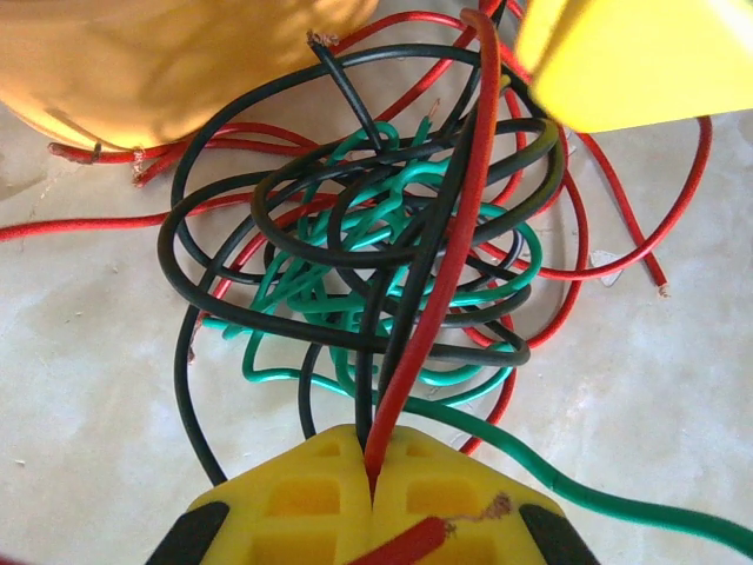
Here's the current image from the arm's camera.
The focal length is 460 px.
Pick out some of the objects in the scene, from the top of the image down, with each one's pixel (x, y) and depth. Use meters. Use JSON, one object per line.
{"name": "yellow plastic object", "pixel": [593, 65], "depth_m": 0.076}
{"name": "yellow plastic object", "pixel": [115, 74], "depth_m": 0.112}

